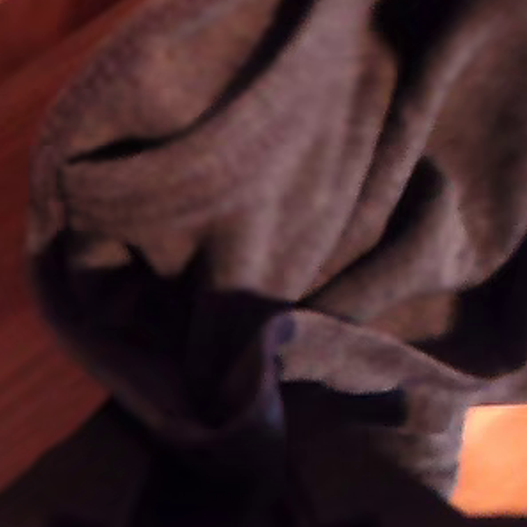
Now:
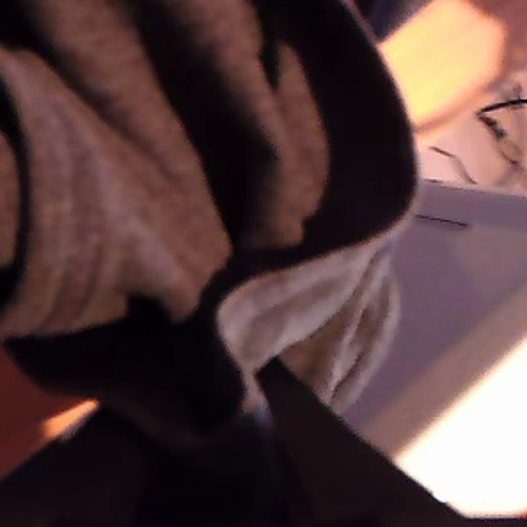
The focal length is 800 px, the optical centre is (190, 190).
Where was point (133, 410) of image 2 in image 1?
on the gripper
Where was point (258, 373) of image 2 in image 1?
on the gripper
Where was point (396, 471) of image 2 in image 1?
on the gripper
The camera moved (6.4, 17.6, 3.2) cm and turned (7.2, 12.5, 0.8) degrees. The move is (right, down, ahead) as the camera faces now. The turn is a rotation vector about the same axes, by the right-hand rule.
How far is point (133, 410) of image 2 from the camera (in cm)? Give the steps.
Match in image 1: it moves with the camera, so can't triangulate
Depth ≈ 10.1 cm
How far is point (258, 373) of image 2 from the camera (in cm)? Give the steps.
Match in image 1: it moves with the camera, so can't triangulate
Depth ≈ 11.2 cm
